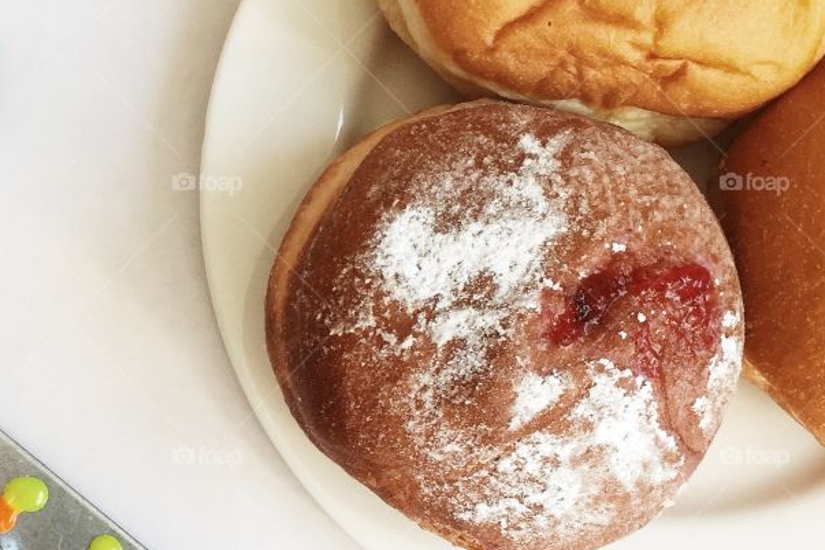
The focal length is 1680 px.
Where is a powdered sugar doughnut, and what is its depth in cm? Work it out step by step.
Pixel: (509, 327)
Endpoints: (292, 225), (718, 422)
Span in pixels = √((718 − 292)² + (422 − 225)²) = 469 px
Real span ≈ 8.0 cm
Depth = focal length × real span ÷ span in pixels = 1680 × 8.0 ÷ 469 = 28.7 cm
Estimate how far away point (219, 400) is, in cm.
34.7
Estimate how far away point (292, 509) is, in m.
0.347
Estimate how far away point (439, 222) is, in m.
0.283
